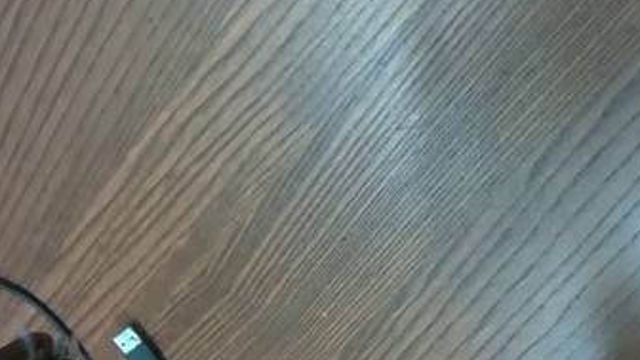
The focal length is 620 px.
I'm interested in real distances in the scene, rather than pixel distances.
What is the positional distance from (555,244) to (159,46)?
0.761ft

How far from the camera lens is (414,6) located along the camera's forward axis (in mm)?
293

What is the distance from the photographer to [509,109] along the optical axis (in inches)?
11.68

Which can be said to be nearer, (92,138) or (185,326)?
(92,138)

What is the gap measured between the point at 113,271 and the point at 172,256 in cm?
4.1

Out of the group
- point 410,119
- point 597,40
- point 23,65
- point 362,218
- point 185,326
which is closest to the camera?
point 597,40

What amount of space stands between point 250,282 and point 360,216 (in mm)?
79

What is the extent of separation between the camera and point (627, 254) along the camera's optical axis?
0.304 meters

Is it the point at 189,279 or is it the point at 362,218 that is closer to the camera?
the point at 362,218

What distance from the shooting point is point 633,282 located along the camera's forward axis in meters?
0.308

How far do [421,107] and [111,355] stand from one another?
9.88 inches

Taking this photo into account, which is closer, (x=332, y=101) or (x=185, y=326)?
(x=332, y=101)

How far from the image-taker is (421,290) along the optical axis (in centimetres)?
33.9

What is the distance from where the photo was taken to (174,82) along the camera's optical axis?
1.105 ft

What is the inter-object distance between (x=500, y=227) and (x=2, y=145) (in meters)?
0.286

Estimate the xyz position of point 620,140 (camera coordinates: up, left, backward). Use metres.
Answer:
(0.019, -0.147, -0.288)

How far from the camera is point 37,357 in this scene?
0.091 meters

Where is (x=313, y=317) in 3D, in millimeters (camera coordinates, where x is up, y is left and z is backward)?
(-78, 3, -361)

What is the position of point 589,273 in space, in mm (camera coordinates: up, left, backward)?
(-49, -141, -312)

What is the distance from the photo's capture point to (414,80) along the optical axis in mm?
304

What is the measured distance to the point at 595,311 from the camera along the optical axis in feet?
1.043

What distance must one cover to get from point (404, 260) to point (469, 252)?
35 millimetres

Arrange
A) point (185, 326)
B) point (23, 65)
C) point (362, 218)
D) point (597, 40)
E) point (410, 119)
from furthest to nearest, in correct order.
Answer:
1. point (185, 326)
2. point (23, 65)
3. point (362, 218)
4. point (410, 119)
5. point (597, 40)
